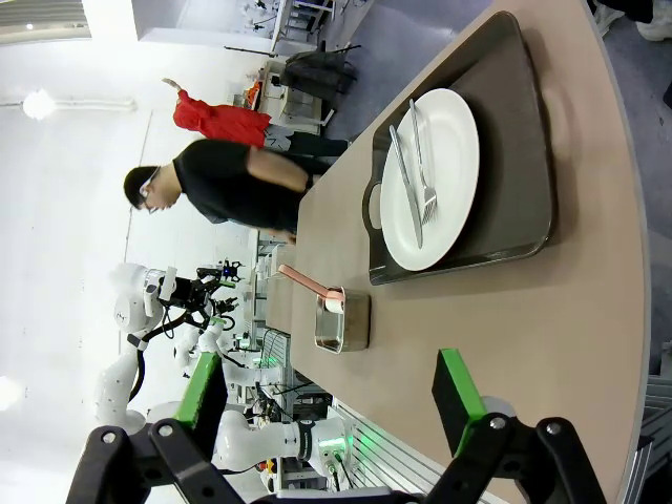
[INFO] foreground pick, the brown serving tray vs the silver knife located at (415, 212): the brown serving tray
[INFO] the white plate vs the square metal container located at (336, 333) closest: the white plate
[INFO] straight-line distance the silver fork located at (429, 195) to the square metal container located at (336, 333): 42.5 centimetres
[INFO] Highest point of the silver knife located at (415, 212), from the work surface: 3.1 centimetres
